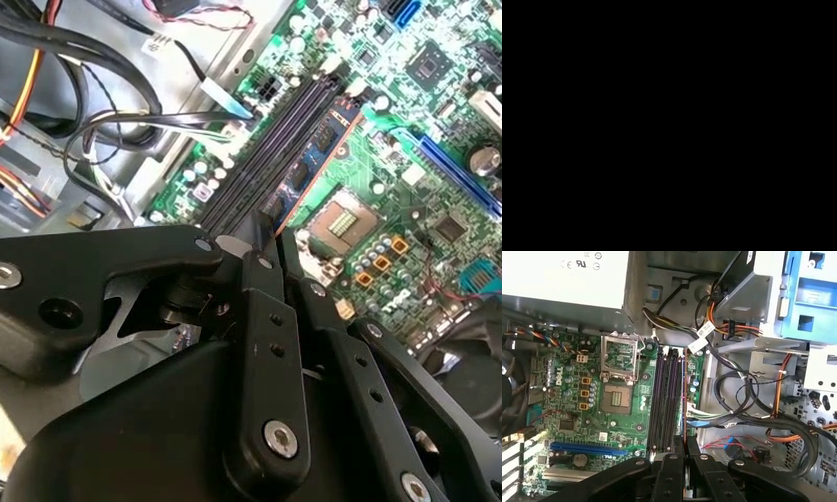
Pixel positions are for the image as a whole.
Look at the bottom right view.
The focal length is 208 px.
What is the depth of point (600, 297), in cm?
14.8
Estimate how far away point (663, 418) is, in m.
0.298
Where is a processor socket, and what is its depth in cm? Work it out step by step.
Location: (618, 399)
Endpoints: (602, 397), (631, 401)
Apparent span = sqrt((631 - 602)^2 + (401 - 397)^2) = 29 px
Physical span: about 4.2 cm
Distance from the camera = focal length * physical span / apparent span = 208 * 4.2 / 29 = 30.1 cm
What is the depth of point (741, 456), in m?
0.261
